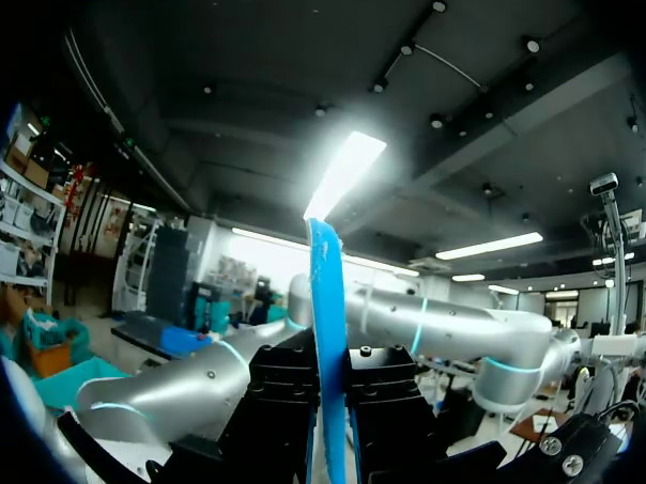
From the surface at x=306, y=76, how far is the surface at x=158, y=169?
3.14 m
From the surface at x=216, y=128, how far is the surface at x=185, y=84?
0.86 m
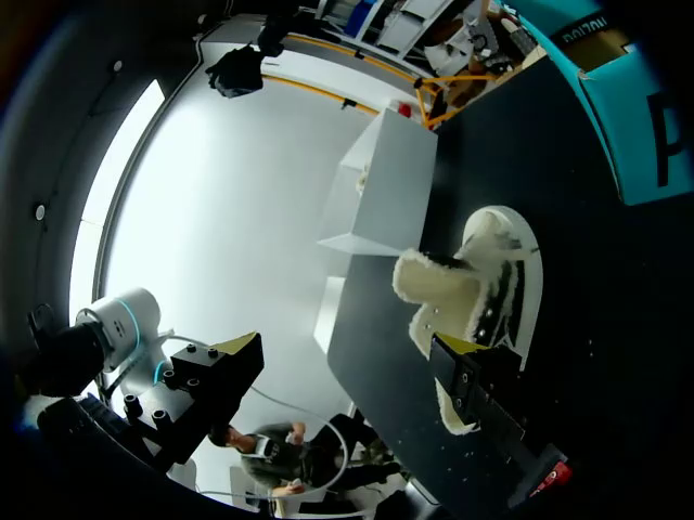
From the surface at x=220, y=143, how far is the white box at x=380, y=184?
1.68 m
From the surface at x=380, y=259, how far is the surface at x=348, y=235?
0.21 m
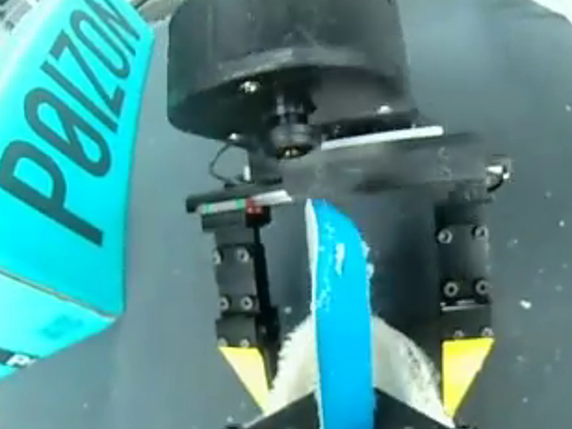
From the surface at x=103, y=374, how far is the blue insole at x=340, y=337?
0.25 m
From the surface at x=493, y=77, how far is the surface at x=520, y=203?
0.10 m
